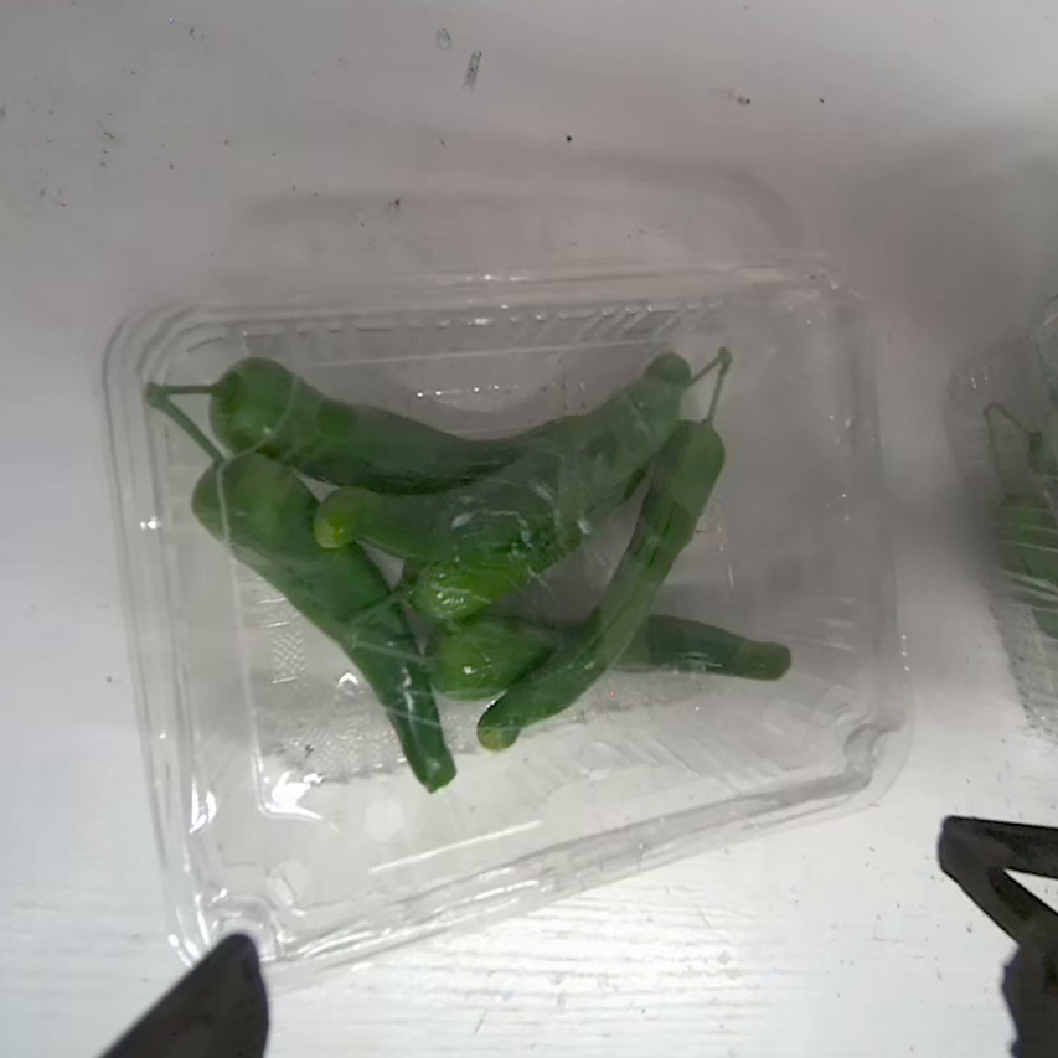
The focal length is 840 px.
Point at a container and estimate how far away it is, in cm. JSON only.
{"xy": [316, 852], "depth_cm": 22.4}
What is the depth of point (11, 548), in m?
0.20
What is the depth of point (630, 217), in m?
0.26
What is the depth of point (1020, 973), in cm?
9.5
